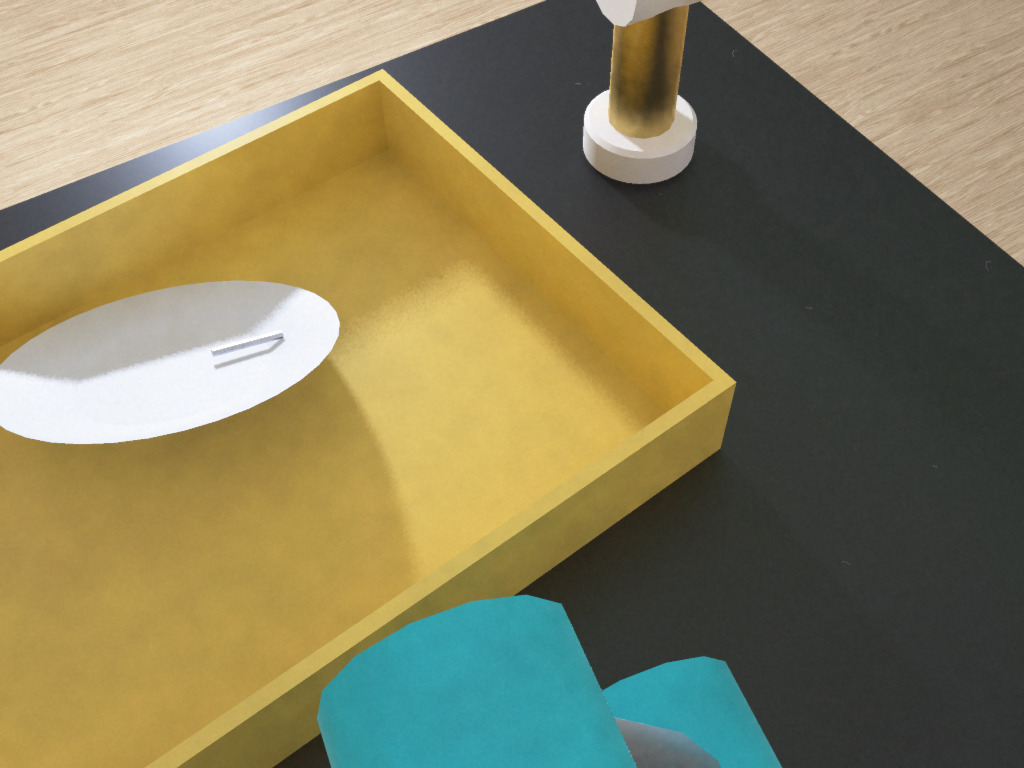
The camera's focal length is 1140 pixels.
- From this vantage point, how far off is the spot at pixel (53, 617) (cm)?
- The depth at the spot at pixel (53, 617) is 71 centimetres.
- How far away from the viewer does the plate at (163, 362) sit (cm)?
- Looking through the camera, the plate at (163, 362) is about 79 centimetres away.
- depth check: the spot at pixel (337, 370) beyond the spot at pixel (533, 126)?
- No.
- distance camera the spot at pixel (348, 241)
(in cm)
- Seen from the camera, the spot at pixel (348, 241) lies at a depth of 90 centimetres.
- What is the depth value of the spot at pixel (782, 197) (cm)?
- The image puts the spot at pixel (782, 197) at a depth of 92 centimetres.
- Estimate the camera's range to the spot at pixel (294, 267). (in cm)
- The distance from the camera to the spot at pixel (294, 267) is 88 centimetres.
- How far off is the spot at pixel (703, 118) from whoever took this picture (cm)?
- Measured from the camera, the spot at pixel (703, 118) is 98 centimetres away.
